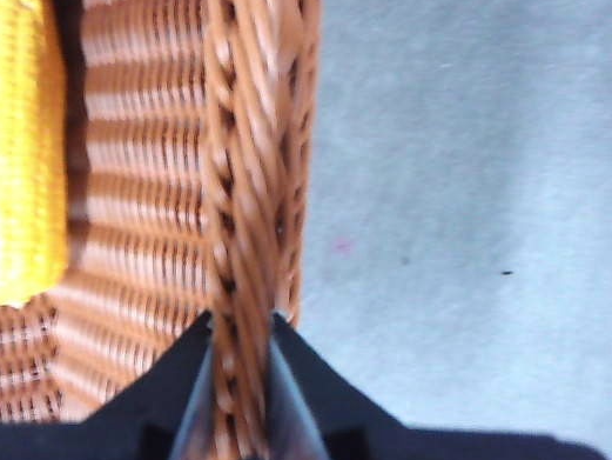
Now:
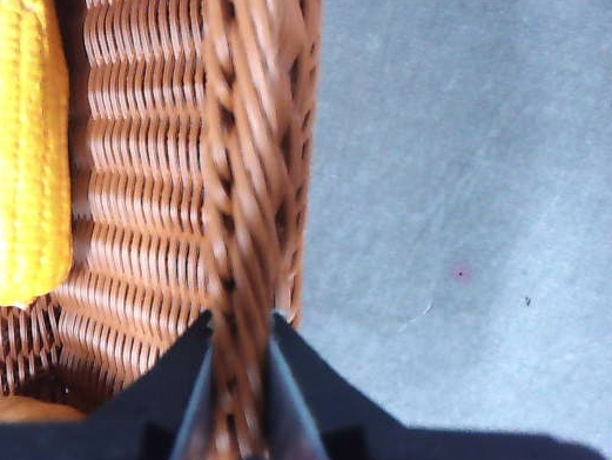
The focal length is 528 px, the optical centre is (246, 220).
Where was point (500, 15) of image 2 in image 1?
[330, 2]
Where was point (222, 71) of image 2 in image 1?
moved
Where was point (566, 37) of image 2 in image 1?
[392, 9]
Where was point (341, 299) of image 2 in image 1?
hidden
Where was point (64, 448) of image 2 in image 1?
on the gripper
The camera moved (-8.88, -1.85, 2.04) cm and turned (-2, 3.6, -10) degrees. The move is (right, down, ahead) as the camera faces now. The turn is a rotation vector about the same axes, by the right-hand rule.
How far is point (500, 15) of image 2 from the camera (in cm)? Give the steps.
In image 1: (330, 2)
Lens distortion: small
Without the rotation = (330, 2) rotated by (2, -3.6, 10) degrees = (336, -2)
Shift in x = 336 − 500 = -164 px
Pixels from centre = 336 − 246 = 90 px
Depth = (focal length × move right − pixels from centre × move ahead) ÷ shift = (528 × (-8.88) − 90 × 2.04) ÷ (-164) = (-4688.64 − 183.6) ÷ (-164) = -4872.24 ÷ (-164) = 29.7 cm
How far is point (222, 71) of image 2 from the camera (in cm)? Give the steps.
In image 1: it moved, so can't triangulate
Estimated depth ≈ 11.2 cm
